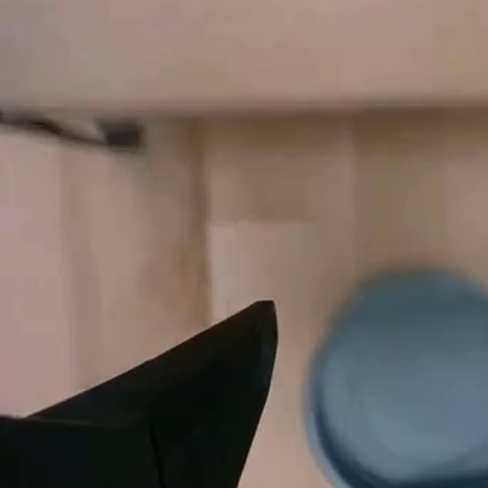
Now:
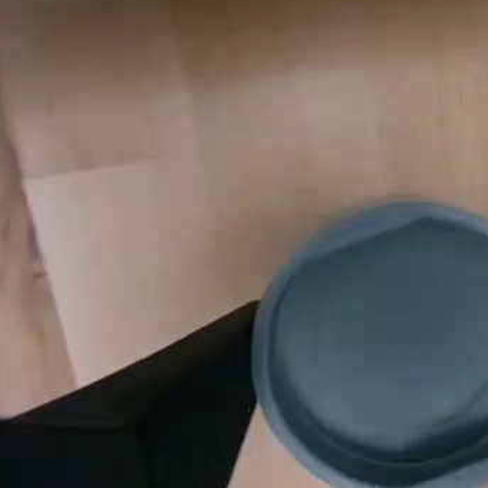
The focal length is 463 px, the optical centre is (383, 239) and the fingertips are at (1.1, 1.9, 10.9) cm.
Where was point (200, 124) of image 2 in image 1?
[358, 199]
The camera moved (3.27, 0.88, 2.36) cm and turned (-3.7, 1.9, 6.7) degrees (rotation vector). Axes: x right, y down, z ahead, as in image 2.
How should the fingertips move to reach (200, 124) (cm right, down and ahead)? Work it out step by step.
Match in image 1: (358, 199)
Lens distortion: small
Corrected for the turn = (358, 199) rotated by (3.7, -1.9, -6.7) degrees = (336, 173)
Disparity in x = 336 − 200 = 136 px
Pixels from centre = 336 − 383 = -47 px
Depth = (focal length × move right − pixels from centre × move ahead) / disparity = (463 × 3.27 − (-47) × 2.36) / 136 = (1514.01 − (-110.92)) / 136 = 1624.93 / 136 = 11.9 cm
Right of the camera = (x − centre x) × depth / focal length = (200 − 383) × 11.9 / 463 = -4.7 cm
Down from the camera = (y − centre y) × depth / focal length = (124 − 239) × 11.9 / 463 = -3.0 cm
Offset = (right, down, depth) − fingertips = (-4.7, -3.0, 11.9) − (1.1, 1.9, 10.9) = (-5.8, -4.9, 1.0) cm
Is that point where the fingertips would close? no
